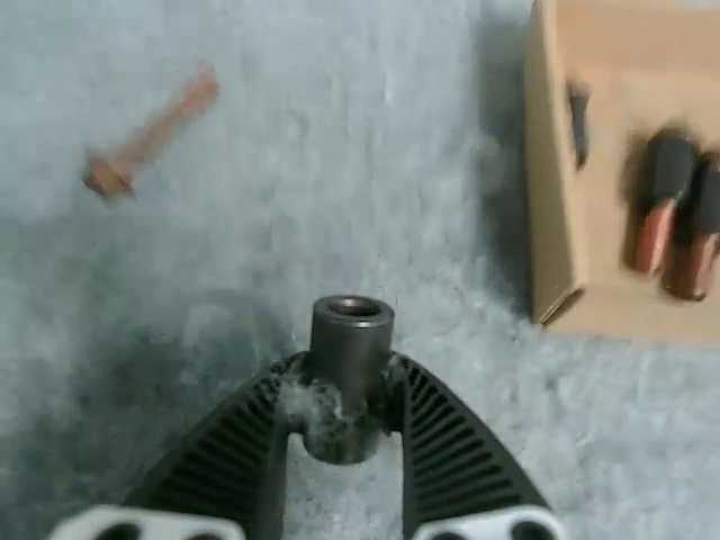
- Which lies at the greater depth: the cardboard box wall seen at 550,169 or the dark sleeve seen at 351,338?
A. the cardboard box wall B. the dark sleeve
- A.
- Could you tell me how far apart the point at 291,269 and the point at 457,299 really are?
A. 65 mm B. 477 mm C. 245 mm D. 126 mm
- A.
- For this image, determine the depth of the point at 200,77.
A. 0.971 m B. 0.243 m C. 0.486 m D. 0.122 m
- B.
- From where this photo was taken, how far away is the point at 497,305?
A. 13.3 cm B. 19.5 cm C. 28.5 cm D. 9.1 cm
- B.
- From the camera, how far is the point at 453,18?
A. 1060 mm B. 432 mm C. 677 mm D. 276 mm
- D.
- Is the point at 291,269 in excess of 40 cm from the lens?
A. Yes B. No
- B.
